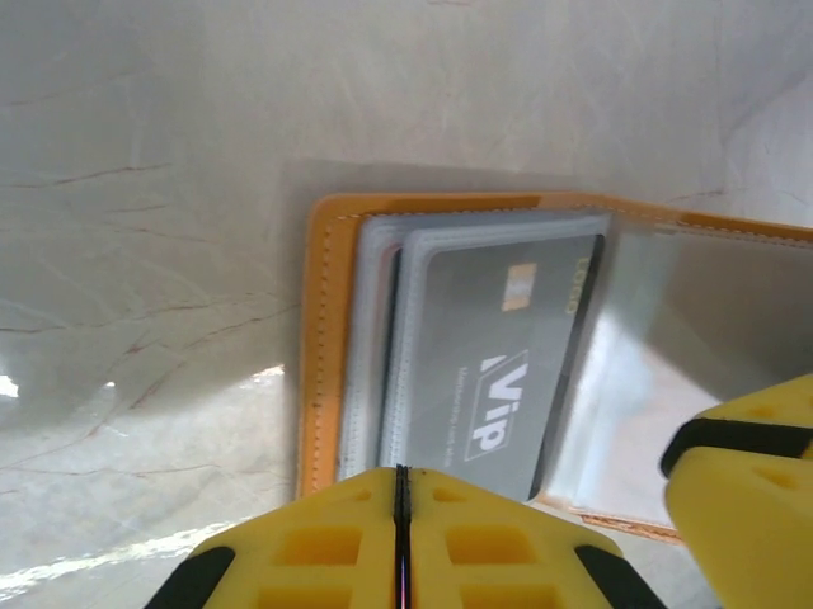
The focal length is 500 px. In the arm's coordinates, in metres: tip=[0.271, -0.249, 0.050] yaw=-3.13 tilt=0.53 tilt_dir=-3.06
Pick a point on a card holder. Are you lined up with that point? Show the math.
Card holder: pixel (337, 218)
Where the gripper would land: (348, 425)
Error right in the picture ≈ 0.002 m
Error up in the picture ≈ 0.046 m
Picture right, in the arm's axes = (cos(yaw), sin(yaw)) = (cos(-3.13), sin(-3.13)) = (-1.000, -0.012)
Picture up, in the arm's axes = (-sin(yaw), cos(yaw)) = (0.012, -1.000)
Move = error right × picture right + error up × picture up = 0.002 × (-1.000, -0.012) + 0.046 × (0.012, -1.000) = (-0.001, -0.046) m
New position = tip + move = (0.271, -0.249) + (-0.001, -0.046) = (0.270, -0.295) m
Distance to move = √((-0.001)² + (-0.046)²) = 0.046 m
Lined up (within 0.02 m)? 0.046 ≥ 0.02, so no
